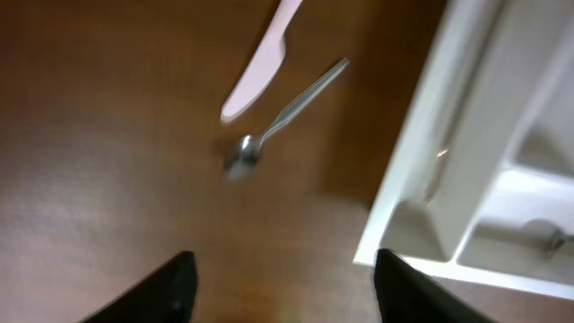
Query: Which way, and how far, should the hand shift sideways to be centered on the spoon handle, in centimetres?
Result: 0.3 centimetres to the right.
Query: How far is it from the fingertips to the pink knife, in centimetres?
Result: 18.5 centimetres.
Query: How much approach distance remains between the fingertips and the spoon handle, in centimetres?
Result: 17.9 centimetres.
